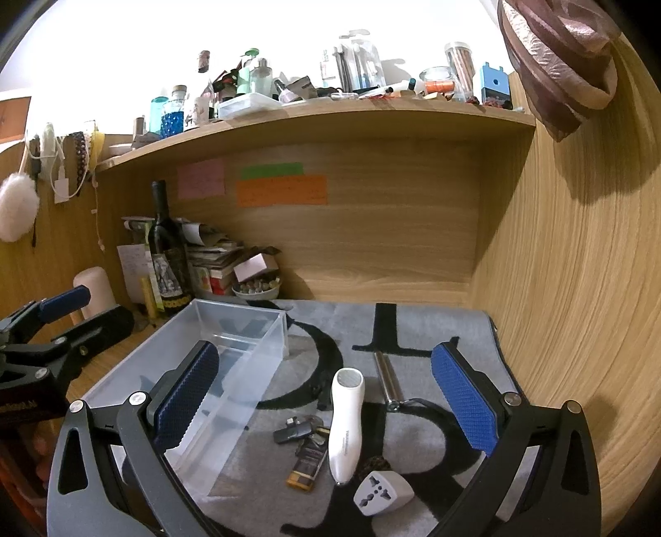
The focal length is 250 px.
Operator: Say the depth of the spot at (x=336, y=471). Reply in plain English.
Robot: From the viewpoint of this photo, the spot at (x=336, y=471) is 18.3cm away.
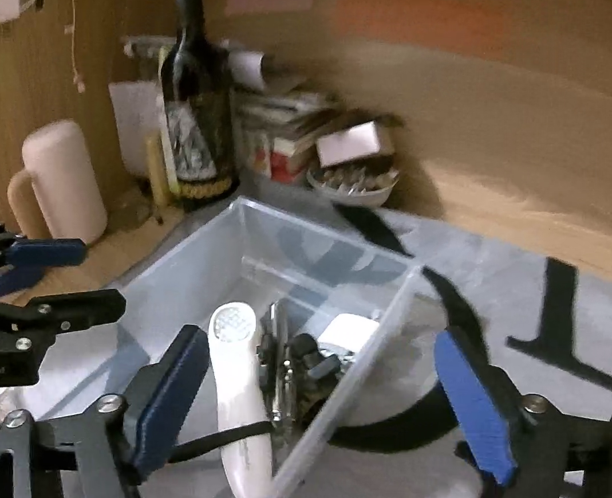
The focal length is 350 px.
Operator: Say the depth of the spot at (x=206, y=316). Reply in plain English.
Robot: From the viewpoint of this photo, the spot at (x=206, y=316) is 29.6cm away.
